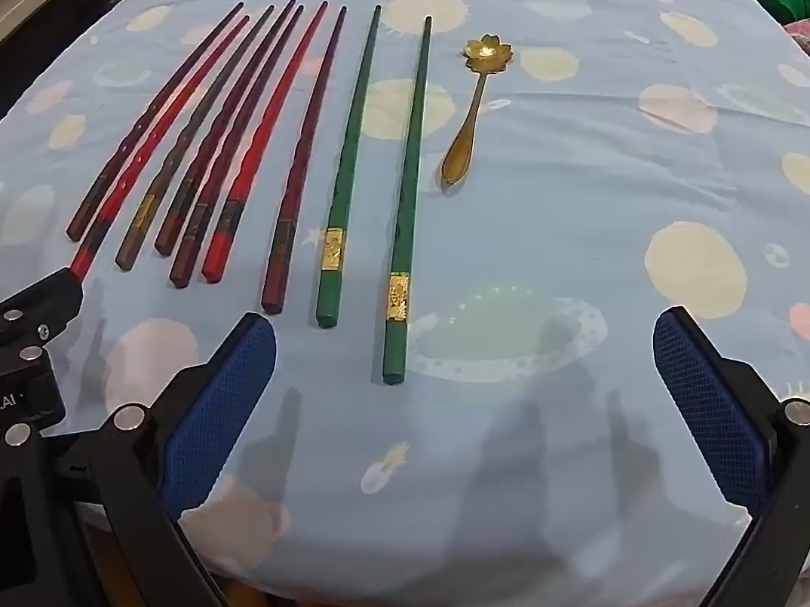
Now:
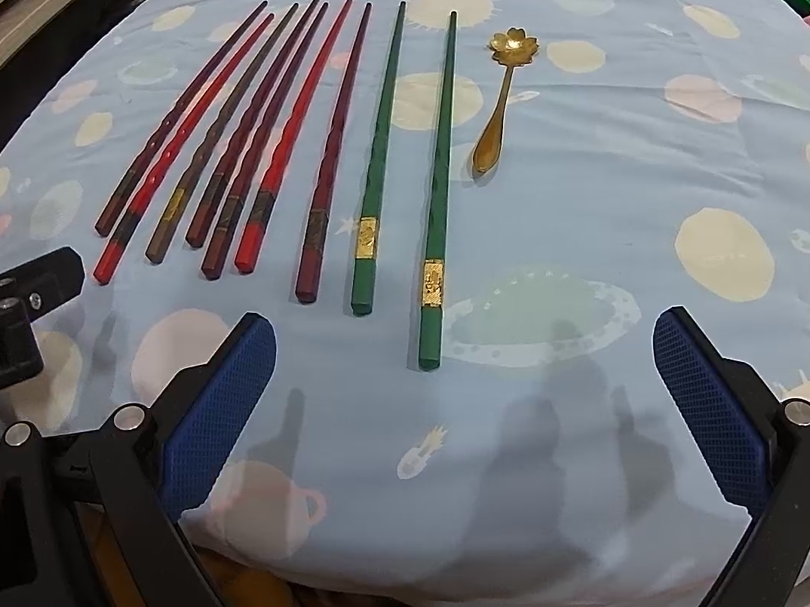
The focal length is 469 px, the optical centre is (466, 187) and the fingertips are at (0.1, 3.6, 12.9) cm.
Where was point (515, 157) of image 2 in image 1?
[485, 168]
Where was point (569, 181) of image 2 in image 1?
[539, 193]
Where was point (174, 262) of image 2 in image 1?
[143, 269]
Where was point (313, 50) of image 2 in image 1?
[286, 55]
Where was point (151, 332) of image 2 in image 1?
[123, 341]
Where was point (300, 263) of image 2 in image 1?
[266, 274]
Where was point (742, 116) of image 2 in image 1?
[717, 127]
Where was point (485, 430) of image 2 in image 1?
[451, 444]
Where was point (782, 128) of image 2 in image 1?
[758, 139]
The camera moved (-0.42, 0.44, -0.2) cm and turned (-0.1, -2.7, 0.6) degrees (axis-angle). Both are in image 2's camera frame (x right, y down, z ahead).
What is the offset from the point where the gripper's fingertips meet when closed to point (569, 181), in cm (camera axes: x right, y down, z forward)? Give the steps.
Match in image 1: (539, 193)
Lens distortion: small
Without the rotation = (539, 193) rotated by (0.1, 2.7, -0.6) degrees = (562, 191)
Shift in y = 191 - 181 = 10 px
Pixels from centre = 191 - 187 = 4 px
Depth = (focal length * move down - pixels from centre * move ahead) / shift = (469 * 0.44 - 4 * (-0.2)) / 10 = (206.36 - (-0.8)) / 10 = 207.16 / 10 = 20.7 cm
Right of the camera = (x - centre x) * depth / focal length = (569 - 466) * 20.7 / 469 = 4.5 cm
Down from the camera = (y - centre y) * depth / focal length = (181 - 187) * 20.7 / 469 = -0.3 cm
From the fingertips = (right, down, depth) - fingertips = (4.5, -0.3, 20.7) - (0.1, 3.6, 12.9) = (4.4, -3.9, 7.8) cm
Between the fingers? no
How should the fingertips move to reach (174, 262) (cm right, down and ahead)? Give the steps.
Match in image 1: (143, 269)
Lens distortion: too large to triangulate
Depth by eye ≈ 17.6 cm
Right of the camera ≈ -12.9 cm
Down from the camera ≈ 3.3 cm
From the fingertips = (right, down, depth) - fingertips = (-12.9, 3.3, 17.6) - (0.1, 3.6, 12.9) = (-13.0, -0.3, 4.7) cm
Between the fingers? no
